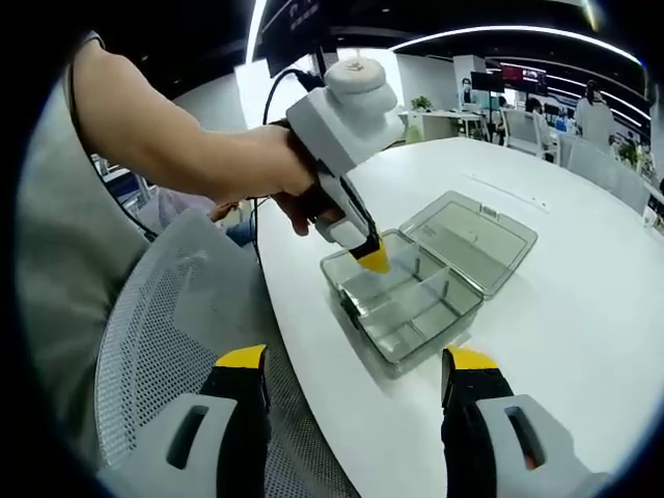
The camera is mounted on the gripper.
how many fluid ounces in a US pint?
16 fluid ounces
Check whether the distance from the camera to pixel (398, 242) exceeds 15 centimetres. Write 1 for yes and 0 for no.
1
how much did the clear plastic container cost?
I can't tell its price from the photo.
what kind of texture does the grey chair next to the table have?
It has a mesh texture with lots of small holes.
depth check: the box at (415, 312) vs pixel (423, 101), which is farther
Pixel (423, 101)
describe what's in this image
In an office, a person's arm holds a white and black gripper with yellow tips over an open, clear compartment box on a white table, with another gripper's yellow-tipped fingers in the foreground and people in the background.
